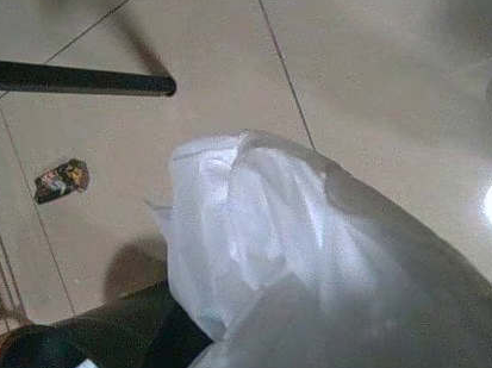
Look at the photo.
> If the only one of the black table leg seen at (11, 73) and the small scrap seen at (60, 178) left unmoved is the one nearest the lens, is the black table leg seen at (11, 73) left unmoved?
Yes.
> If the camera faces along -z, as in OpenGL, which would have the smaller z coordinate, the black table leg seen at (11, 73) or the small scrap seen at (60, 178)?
The small scrap.
